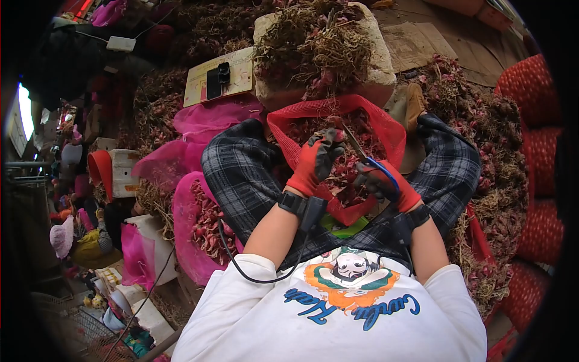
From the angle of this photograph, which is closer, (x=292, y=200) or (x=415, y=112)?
(x=292, y=200)

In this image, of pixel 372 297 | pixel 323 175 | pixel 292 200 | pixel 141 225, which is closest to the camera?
pixel 372 297

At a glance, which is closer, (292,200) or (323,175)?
(292,200)

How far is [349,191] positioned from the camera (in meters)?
0.50

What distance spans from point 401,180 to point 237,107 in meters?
0.65

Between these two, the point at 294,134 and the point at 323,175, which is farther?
the point at 294,134

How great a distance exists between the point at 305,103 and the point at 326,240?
1.150 ft

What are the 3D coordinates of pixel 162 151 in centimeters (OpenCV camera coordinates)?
(-51.6, -10.6, 63.4)

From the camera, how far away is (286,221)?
0.34 meters

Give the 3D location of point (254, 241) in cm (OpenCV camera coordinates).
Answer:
(-6.3, 12.3, 33.7)

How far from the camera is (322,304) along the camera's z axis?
201mm

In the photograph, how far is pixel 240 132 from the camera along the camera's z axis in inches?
21.31

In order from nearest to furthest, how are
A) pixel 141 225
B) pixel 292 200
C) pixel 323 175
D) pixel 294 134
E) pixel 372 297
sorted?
1. pixel 372 297
2. pixel 292 200
3. pixel 323 175
4. pixel 294 134
5. pixel 141 225

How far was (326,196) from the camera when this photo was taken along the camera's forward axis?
0.45 meters

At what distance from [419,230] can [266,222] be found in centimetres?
31.5

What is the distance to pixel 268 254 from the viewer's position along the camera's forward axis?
0.32 meters

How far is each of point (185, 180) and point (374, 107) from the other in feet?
1.85

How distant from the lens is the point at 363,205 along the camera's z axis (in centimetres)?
44.1

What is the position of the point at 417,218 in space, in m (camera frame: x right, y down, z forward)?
(0.257, 0.081, 0.292)

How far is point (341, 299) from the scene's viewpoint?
0.21 metres

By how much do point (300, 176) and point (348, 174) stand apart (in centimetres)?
18.2

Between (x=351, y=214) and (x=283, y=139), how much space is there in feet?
0.84

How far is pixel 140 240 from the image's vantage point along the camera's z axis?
784 mm
